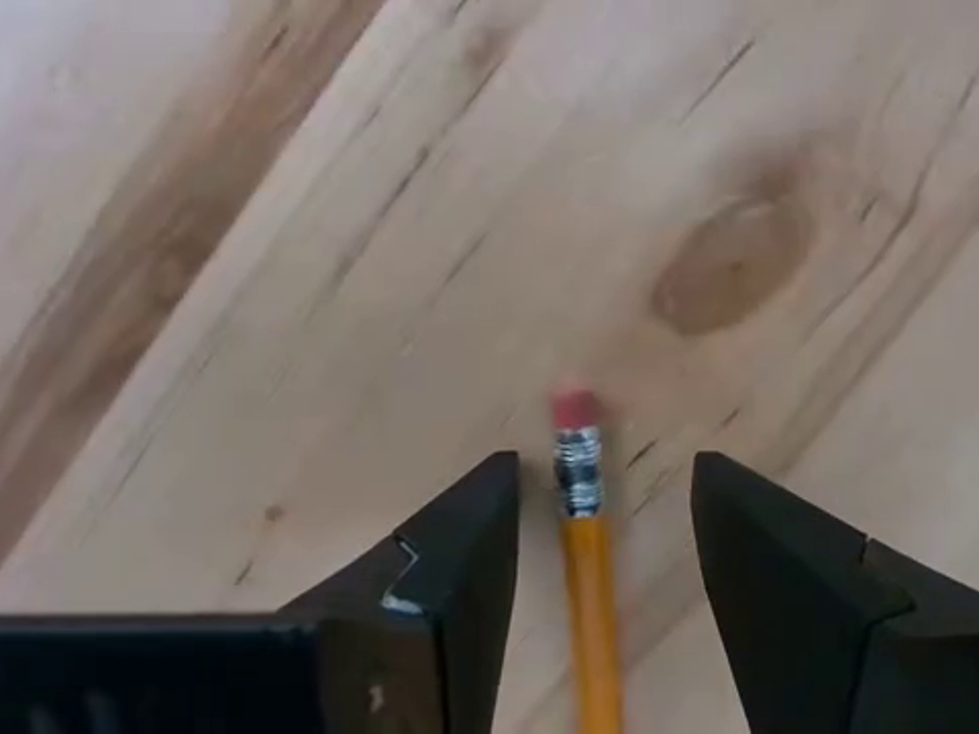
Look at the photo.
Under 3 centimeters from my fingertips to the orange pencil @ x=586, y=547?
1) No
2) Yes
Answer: 2) Yes
